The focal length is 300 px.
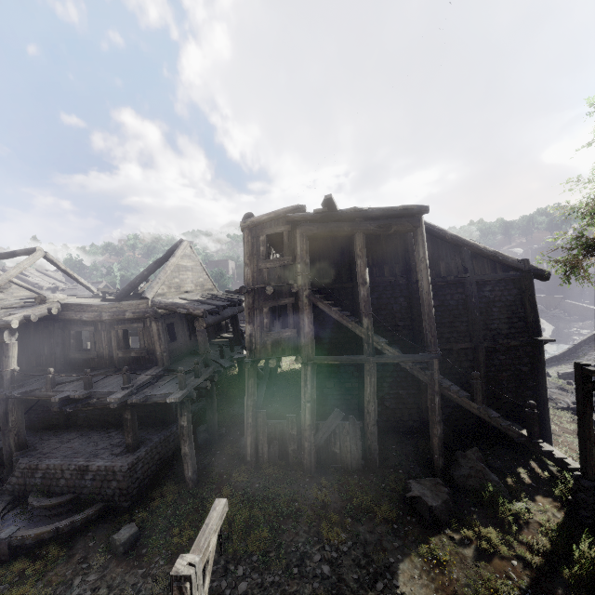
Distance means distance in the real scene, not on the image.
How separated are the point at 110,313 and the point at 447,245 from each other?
15.3m

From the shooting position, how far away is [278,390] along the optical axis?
16.9 m

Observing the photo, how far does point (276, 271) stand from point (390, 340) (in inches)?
236

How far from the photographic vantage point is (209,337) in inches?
704

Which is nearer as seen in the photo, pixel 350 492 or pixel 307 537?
pixel 307 537

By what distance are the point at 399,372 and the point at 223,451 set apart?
8.27 metres

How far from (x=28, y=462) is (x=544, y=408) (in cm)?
2018

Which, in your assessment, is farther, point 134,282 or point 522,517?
point 134,282

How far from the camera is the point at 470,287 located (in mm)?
12938

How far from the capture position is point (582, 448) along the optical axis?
9.19m

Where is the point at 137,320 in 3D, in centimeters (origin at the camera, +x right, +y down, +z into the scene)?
(-713, 101, 1323)

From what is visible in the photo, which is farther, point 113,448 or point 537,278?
point 537,278

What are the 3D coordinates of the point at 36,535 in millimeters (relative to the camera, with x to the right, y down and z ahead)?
(-7677, 6993, 8758)

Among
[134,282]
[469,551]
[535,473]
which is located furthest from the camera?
[134,282]

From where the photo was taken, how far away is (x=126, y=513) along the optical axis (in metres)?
9.88

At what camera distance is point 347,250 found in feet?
44.2

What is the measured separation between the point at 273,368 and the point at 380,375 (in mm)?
6658

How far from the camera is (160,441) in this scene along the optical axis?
38.4 ft

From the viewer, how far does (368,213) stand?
11.1m

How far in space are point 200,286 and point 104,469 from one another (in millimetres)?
10842

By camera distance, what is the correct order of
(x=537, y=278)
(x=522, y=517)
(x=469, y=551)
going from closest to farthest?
1. (x=469, y=551)
2. (x=522, y=517)
3. (x=537, y=278)

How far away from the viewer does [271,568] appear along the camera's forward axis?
784 cm

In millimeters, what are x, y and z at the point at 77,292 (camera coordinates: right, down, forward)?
(-29378, -683, 39750)
